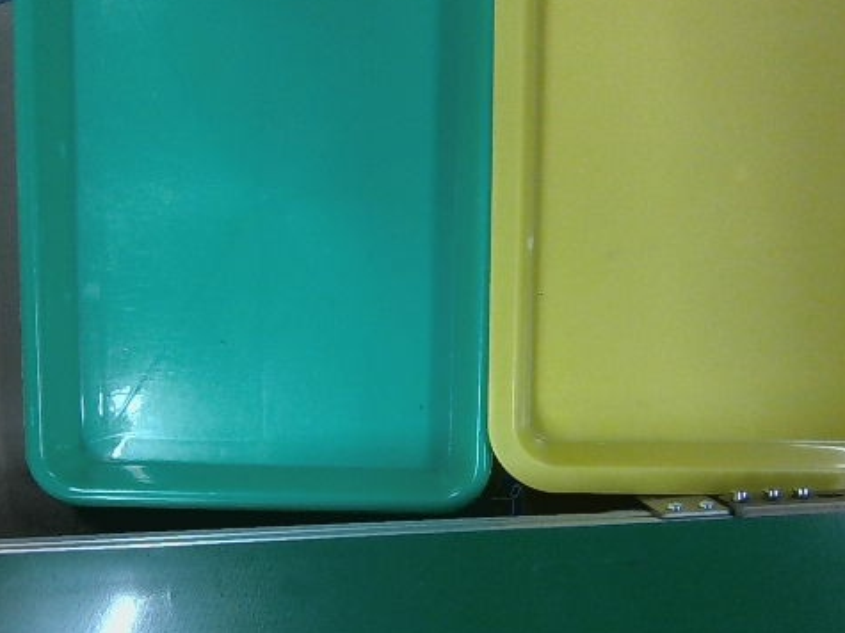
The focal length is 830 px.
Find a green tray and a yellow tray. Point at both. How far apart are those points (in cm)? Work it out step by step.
Green tray: at (258, 255), depth ≈ 45.6 cm
Yellow tray: at (719, 221), depth ≈ 43.9 cm
Gap in the image plane ≈ 24.7 cm
Depth gap = 45.6 - 43.9 = 1.7 cm
Total distance = √(gap in the image plane² + depth gap²) = √(24.7² + 1.7²) = 24.8 cm
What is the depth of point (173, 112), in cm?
45.0
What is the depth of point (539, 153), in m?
0.438
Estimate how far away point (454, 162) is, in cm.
44.0
